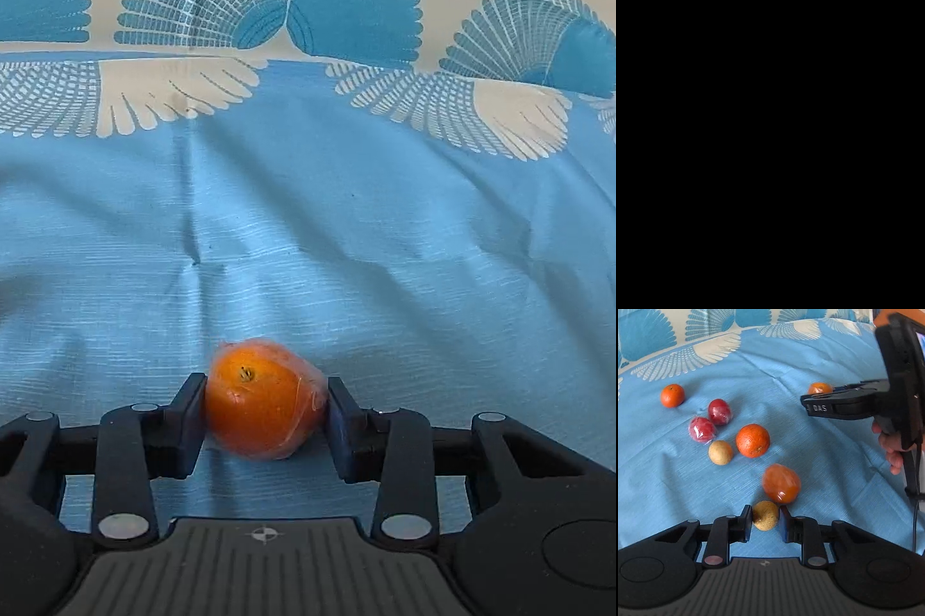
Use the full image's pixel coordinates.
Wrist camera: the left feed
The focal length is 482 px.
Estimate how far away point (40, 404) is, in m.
0.150
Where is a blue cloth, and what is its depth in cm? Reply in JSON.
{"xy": [463, 263], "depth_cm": 22.5}
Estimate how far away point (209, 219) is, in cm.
22.6
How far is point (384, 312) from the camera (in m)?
0.196
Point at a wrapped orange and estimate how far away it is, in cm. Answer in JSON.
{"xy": [263, 400], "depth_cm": 11.7}
